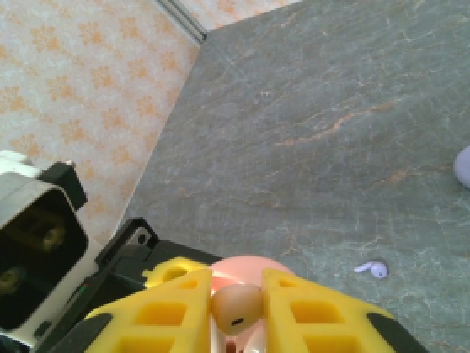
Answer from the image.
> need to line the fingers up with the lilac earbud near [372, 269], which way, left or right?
right
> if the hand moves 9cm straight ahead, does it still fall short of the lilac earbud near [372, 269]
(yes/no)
Yes
